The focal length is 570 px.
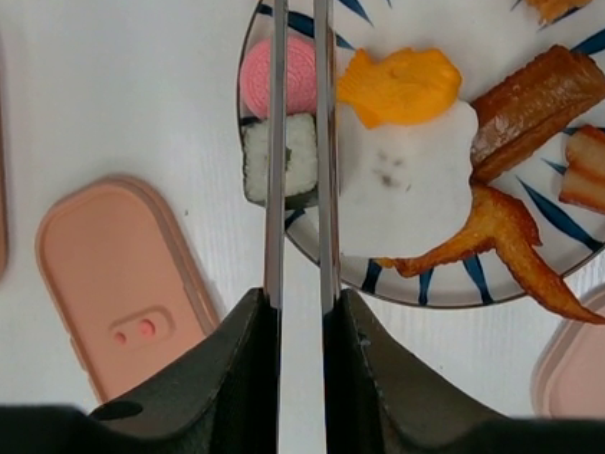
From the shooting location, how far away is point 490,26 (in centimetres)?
25.7

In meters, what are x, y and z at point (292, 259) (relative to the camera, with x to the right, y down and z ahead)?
(-0.005, 0.018, 0.315)

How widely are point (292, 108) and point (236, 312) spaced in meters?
0.18

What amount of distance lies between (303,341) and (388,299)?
6.4 cm

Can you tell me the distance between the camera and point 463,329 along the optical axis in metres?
0.29

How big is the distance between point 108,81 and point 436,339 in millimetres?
238

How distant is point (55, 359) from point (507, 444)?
0.40 metres

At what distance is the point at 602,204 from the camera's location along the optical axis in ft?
0.79

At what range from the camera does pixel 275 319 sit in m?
0.12

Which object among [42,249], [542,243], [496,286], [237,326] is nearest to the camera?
[237,326]

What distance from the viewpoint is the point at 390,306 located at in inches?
11.93

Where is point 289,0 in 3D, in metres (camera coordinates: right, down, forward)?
(-0.006, -0.114, 0.282)

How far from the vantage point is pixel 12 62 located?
0.35 meters

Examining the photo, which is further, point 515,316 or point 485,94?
point 515,316

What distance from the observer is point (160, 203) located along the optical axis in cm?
33.2

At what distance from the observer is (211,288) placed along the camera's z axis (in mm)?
335

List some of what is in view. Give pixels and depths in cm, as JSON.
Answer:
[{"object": "sausage", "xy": [539, 107], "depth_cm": 24.3}, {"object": "chicken wing", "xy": [503, 249], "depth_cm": 25.4}, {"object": "sushi roll", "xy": [301, 163], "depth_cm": 26.2}, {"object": "fried egg", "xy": [410, 164], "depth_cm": 26.0}]
